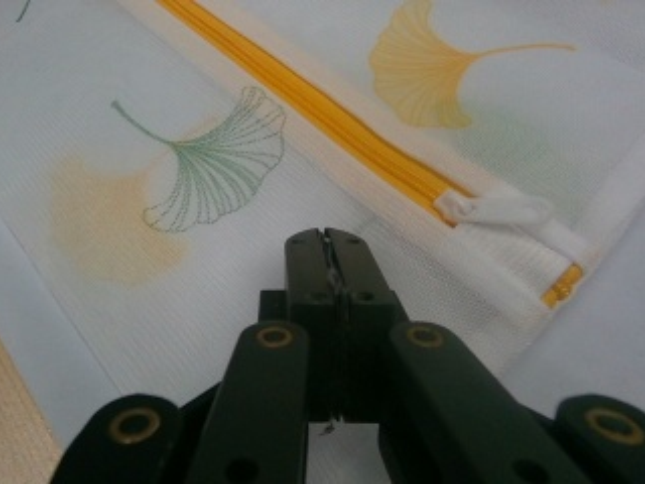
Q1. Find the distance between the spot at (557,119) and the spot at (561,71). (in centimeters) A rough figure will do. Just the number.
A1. 2

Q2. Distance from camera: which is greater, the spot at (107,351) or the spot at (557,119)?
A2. spot at (557,119)

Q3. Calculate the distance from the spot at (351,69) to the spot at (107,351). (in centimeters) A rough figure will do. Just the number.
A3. 11

